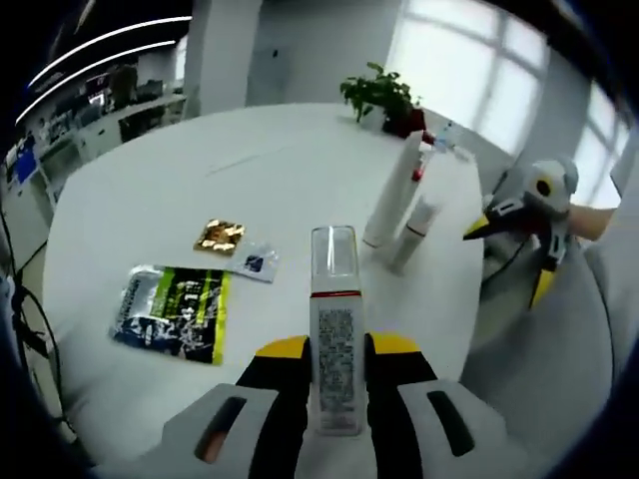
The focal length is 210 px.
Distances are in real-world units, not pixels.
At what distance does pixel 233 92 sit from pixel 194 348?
3101 mm

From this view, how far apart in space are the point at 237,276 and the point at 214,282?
3.1 centimetres

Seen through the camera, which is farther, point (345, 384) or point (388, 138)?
point (388, 138)

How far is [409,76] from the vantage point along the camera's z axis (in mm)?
1705

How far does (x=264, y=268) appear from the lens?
0.26 metres

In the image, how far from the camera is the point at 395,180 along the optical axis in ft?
0.69

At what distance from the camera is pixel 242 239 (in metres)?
0.29

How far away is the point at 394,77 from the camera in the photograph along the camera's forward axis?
0.85 m

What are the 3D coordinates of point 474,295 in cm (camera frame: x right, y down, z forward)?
(26.0, 10.0, 28.8)

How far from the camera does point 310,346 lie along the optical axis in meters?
0.10

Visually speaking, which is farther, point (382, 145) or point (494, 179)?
point (494, 179)

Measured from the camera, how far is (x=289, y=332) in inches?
8.25

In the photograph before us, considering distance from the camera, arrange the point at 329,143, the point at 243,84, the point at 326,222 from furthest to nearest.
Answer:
the point at 243,84 > the point at 329,143 > the point at 326,222

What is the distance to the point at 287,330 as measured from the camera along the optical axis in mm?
210

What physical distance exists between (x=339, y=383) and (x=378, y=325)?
16.2 cm

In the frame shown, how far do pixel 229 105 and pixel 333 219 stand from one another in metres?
2.92

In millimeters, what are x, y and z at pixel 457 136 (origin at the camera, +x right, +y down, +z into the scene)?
(1016, -775, 1238)
